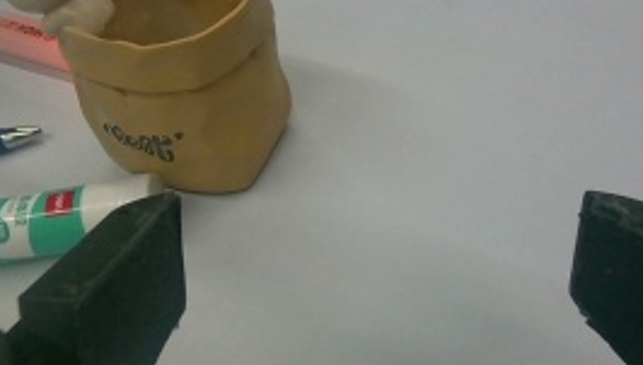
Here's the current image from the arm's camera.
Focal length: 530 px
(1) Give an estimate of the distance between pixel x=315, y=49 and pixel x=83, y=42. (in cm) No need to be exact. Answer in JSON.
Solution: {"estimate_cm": 13}
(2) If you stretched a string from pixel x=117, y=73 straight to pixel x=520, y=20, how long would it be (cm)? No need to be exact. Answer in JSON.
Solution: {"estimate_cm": 21}
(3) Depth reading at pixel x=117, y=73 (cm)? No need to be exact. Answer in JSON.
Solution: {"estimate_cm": 17}
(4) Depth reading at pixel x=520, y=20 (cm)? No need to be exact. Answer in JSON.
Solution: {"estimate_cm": 27}
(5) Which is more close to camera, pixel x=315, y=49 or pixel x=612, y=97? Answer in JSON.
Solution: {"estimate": "pixel x=612, y=97"}
